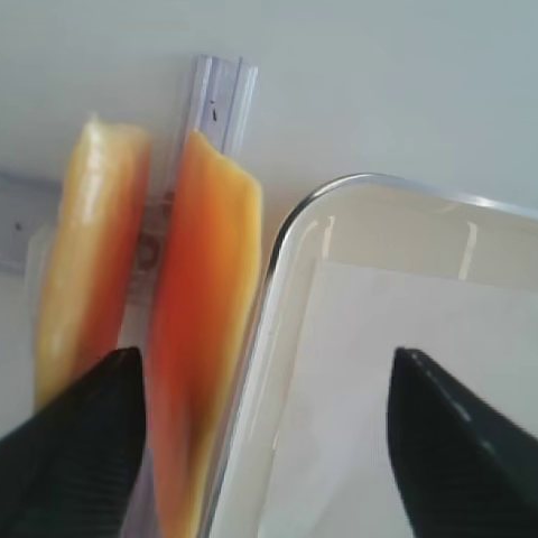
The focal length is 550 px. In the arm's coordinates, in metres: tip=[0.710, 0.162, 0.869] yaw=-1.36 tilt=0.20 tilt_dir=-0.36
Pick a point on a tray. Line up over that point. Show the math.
Tray: pixel (289, 247)
Going straight down, the gripper lands at: (238, 276)
Error right in the image ≈ 0.018 m
Error up in the image ≈ 0.012 m
Image right, in the arm's axes = (cos(yaw), sin(yaw)) = (cos(-1.36), sin(-1.36)) = (0.209, -0.978)
Image up, in the arm's axes = (-sin(yaw), cos(yaw)) = (0.978, 0.209)
Move = error right · image right + error up · image up = 0.018 · (0.209, -0.978) + 0.012 · (0.978, 0.209) = (0.015, -0.015) m
New position = tip + move = (0.710, 0.162) + (0.015, -0.015) = (0.725, 0.147) m
Distance to move = √(0.015² + (-0.015)²) = 0.021 m
Lined up already (within 0.02 m)? 0.021 ≥ 0.02, so no
